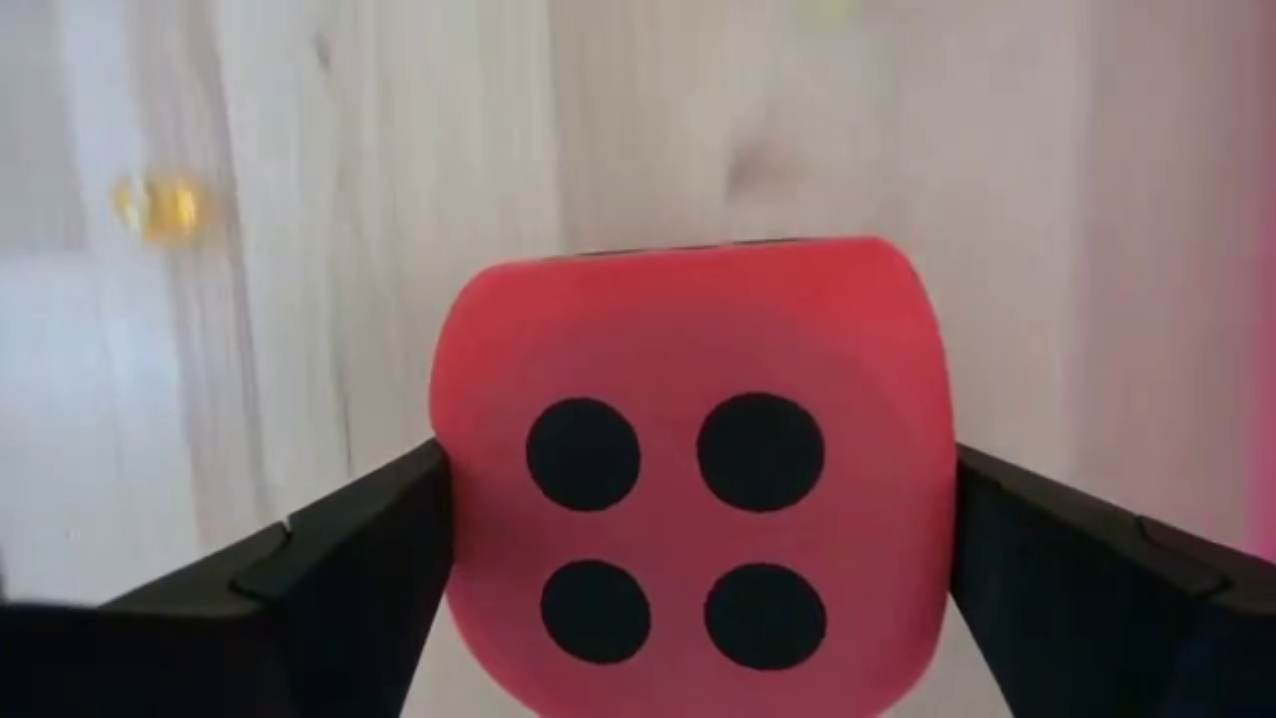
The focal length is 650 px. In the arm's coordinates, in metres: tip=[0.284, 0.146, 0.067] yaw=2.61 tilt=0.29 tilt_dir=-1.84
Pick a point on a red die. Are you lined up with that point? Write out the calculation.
Red die: at (700, 499)
Spot straight below the gripper: (697, 465)
Error right in the picture ≈ 0.000 m
Error up in the picture ≈ -0.001 m
Picture right, in the arm's axes = (cos(yaw), sin(yaw)) = (cos(2.61), sin(2.61)) = (-0.862, 0.507)
Picture up, in the arm's axes = (-sin(yaw), cos(yaw)) = (-0.507, -0.862)
Move = error right * picture right + error up * picture up = 0.000 * (-0.862, 0.507) + (-0.001) * (-0.507, -0.862) = (0.001, 0.001) m
Target = tip + move = (0.284, 0.146) + (0.001, 0.001) = (0.285, 0.147) m
Length of the move = sqrt(0.001^2 + 0.001^2) = 0.001 m
Lined up (within 0.02 m)? 0.001 < 0.02, so yes
